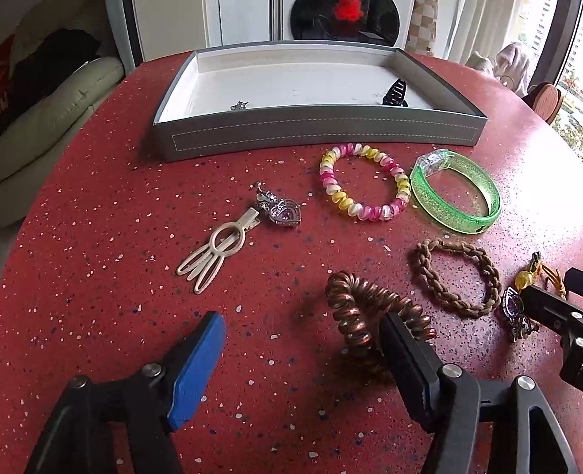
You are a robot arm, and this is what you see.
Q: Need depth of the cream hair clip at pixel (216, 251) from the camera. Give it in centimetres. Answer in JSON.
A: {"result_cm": 14.3}
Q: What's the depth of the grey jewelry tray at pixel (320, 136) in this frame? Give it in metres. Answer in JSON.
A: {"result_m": 0.200}
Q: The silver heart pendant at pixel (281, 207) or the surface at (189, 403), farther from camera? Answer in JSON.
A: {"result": "silver heart pendant at pixel (281, 207)"}
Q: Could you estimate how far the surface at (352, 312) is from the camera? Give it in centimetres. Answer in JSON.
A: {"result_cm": 10.8}
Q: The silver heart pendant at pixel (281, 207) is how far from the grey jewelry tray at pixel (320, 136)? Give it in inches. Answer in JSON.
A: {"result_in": 3.0}
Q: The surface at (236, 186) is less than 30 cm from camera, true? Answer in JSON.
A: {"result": true}
